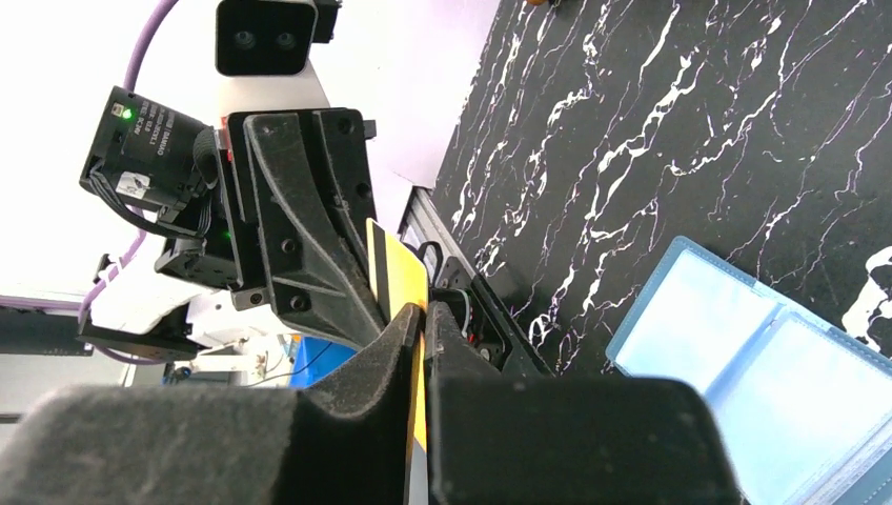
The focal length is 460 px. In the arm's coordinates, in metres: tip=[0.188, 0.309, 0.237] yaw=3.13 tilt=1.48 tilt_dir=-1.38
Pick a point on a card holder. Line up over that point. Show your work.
Card holder: at (794, 384)
Going straight down, the gripper lands at: (796, 369)
Offset right in the picture ≈ -0.003 m
Offset up in the picture ≈ -0.007 m
Picture right, in the arm's axes = (cos(yaw), sin(yaw)) = (cos(3.13), sin(3.13)) = (-1.000, 0.012)
Picture up, in the arm's axes = (-sin(yaw), cos(yaw)) = (-0.012, -1.000)
Move = offset right × picture right + offset up × picture up = -0.003 × (-1.000, 0.012) + (-0.007) × (-0.012, -1.000) = (0.003, 0.007) m
Goal = tip + move = (0.188, 0.309) + (0.003, 0.007) = (0.191, 0.316) m
Length of the move = √(0.003² + 0.007²) = 0.008 m
Lined up already (within 0.02 m)? 0.008 < 0.02, so yes
